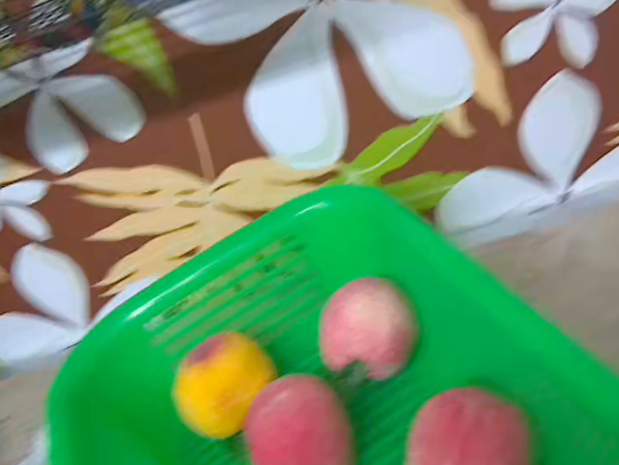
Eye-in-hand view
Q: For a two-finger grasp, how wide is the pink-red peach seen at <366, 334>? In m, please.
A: 0.067 m.
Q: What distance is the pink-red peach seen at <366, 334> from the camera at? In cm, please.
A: 39.8 cm.
